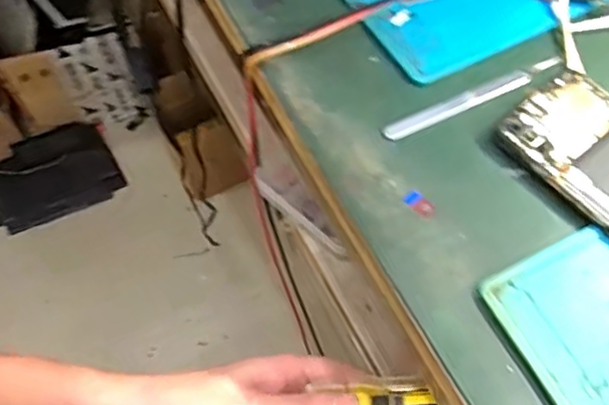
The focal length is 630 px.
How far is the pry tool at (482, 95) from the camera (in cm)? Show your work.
Opposite edges: (384, 137), (560, 61)
Physical span across the view: about 11.0 cm
Apparent span = sqrt((560 - 384)^2 + (137 - 61)^2) = 192 px
Distance from the camera = focal length * physical span / apparent span = 630 * 11.0 / 192 = 36.1 cm
